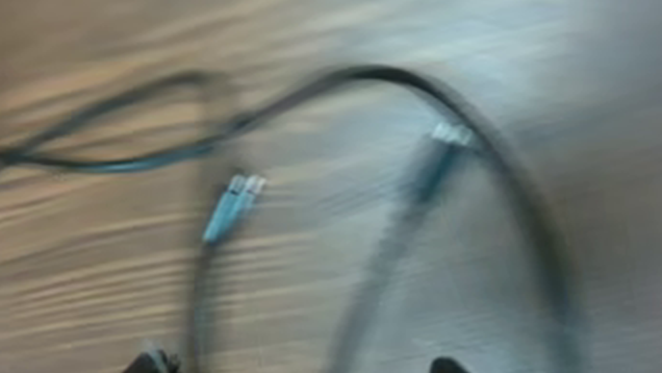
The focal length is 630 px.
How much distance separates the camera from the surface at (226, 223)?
24.8 centimetres from the camera.
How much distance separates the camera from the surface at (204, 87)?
24.2 centimetres from the camera.
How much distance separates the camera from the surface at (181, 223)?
25.4 centimetres from the camera.
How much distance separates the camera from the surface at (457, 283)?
22.6 centimetres from the camera.
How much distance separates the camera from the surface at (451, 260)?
22.5 centimetres from the camera.
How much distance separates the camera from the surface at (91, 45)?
25.3 centimetres from the camera.
